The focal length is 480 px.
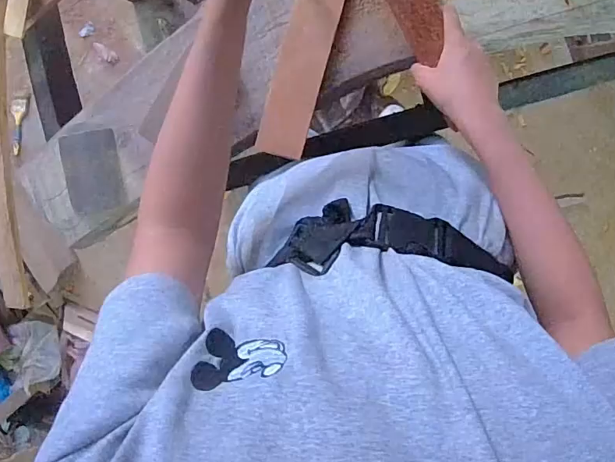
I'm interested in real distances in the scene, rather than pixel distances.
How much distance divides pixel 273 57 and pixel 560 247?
34.2 centimetres

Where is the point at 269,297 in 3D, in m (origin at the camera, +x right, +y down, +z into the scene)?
(-0.024, 0.042, 0.304)

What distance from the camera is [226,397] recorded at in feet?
0.736

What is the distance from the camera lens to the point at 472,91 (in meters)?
0.394

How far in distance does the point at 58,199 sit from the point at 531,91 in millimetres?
637

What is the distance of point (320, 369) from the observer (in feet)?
0.767

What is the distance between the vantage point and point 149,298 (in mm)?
286

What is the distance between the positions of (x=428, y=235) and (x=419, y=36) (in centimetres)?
20.6

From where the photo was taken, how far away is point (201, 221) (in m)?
0.348

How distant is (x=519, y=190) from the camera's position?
14.30 inches

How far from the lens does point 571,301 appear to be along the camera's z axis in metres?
0.338

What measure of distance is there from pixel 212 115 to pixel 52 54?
18.27 inches

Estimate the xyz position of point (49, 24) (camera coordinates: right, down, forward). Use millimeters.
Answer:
(-398, -308, 611)

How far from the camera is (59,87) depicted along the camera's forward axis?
0.637 m

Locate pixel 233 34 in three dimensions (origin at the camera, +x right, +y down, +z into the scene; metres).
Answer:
(-0.053, -0.142, 0.325)

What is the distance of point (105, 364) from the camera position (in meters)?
0.243
